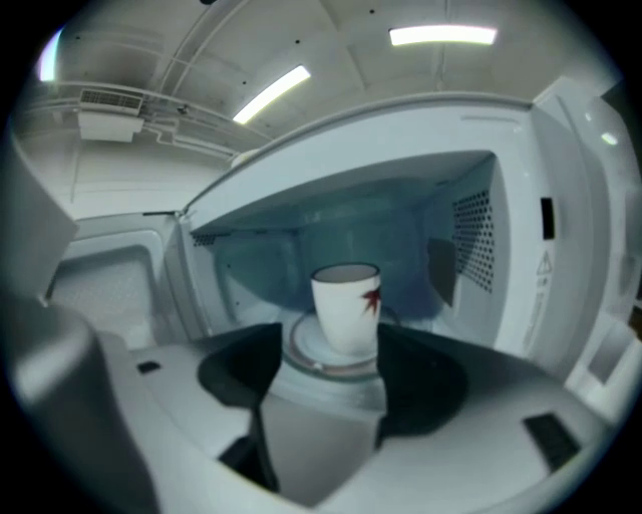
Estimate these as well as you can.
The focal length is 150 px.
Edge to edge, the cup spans 6.9 centimetres.
